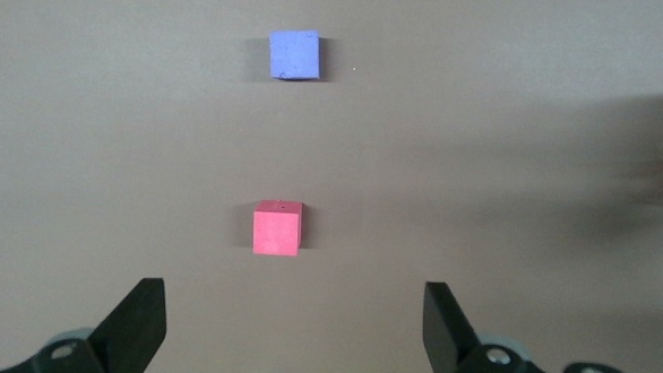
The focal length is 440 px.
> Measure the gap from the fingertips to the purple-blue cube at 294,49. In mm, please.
Around 439 millimeters.
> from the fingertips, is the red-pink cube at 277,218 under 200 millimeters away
No.
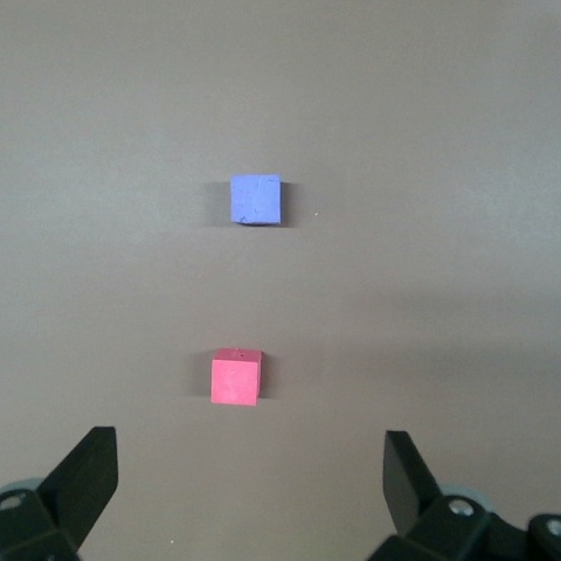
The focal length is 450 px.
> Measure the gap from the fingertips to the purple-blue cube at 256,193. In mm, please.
Around 442 millimeters.
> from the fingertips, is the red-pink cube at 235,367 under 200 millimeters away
No.
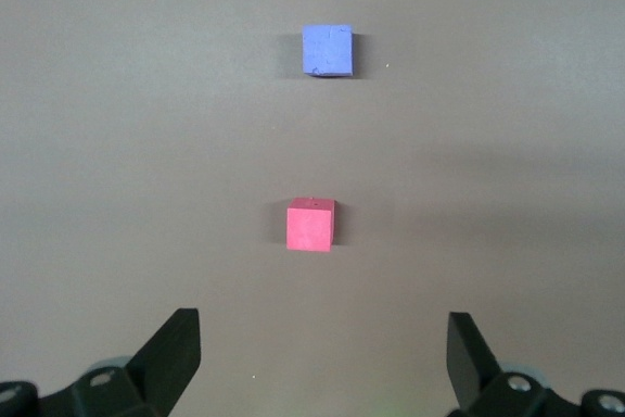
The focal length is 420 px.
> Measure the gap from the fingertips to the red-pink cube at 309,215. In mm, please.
Around 408 millimeters.
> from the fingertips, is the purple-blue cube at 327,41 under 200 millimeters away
No.
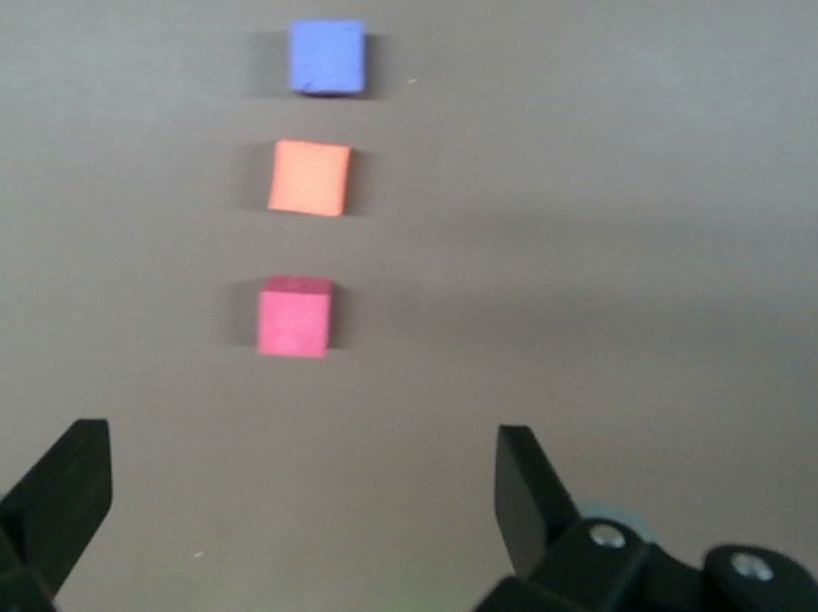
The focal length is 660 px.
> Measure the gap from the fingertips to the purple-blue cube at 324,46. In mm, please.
Around 446 millimeters.
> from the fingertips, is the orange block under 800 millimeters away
Yes.
